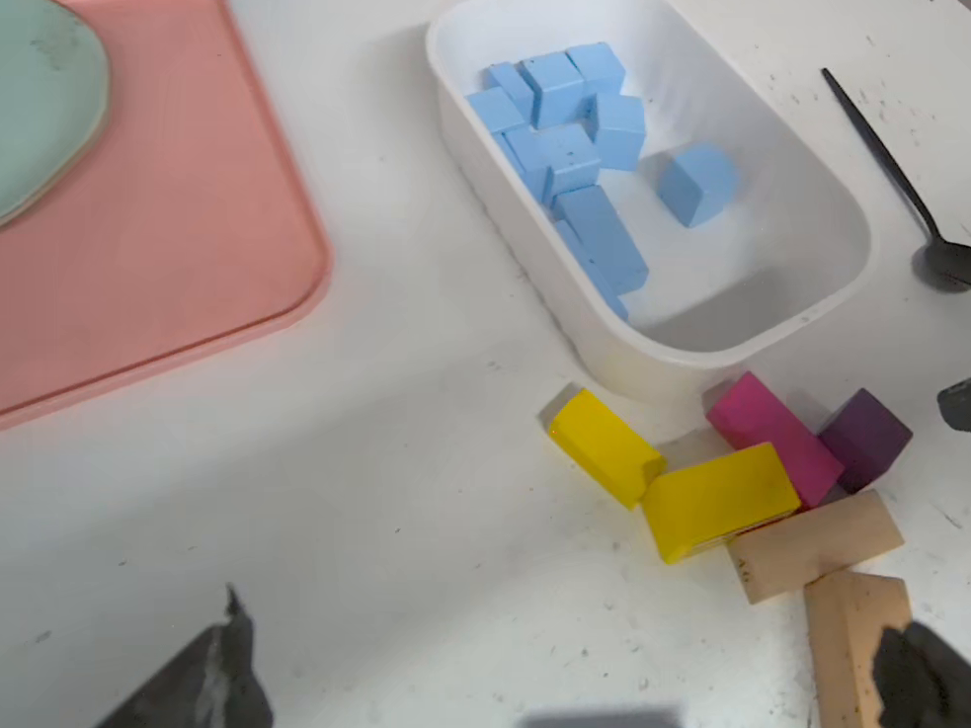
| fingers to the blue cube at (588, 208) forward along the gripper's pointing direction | 28 centimeters |
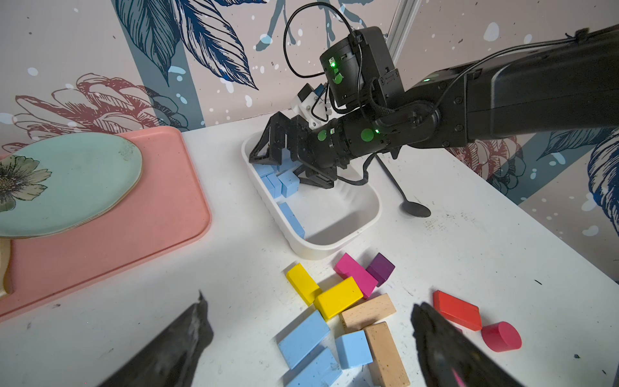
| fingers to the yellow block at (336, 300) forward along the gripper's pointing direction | 13 centimeters |
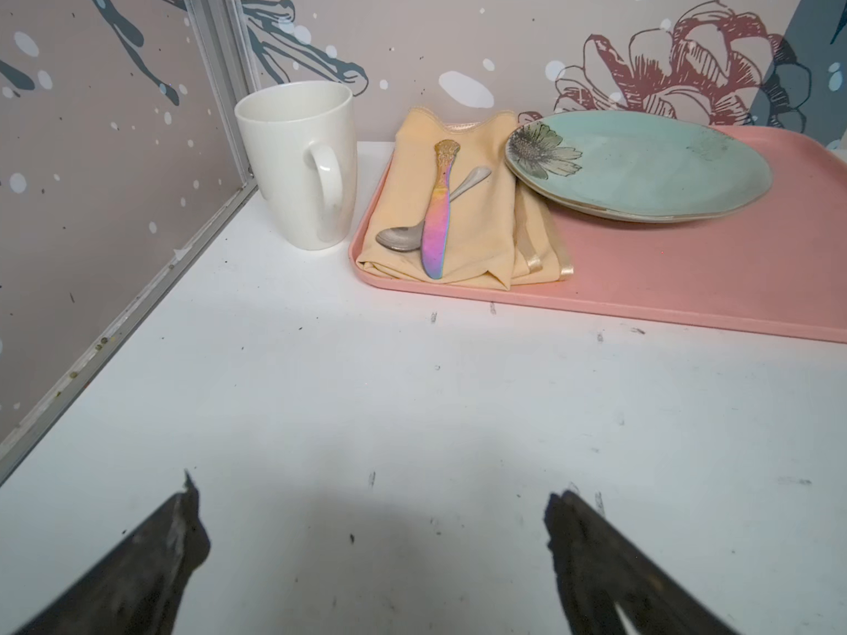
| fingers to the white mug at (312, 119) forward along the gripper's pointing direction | 19 centimeters |
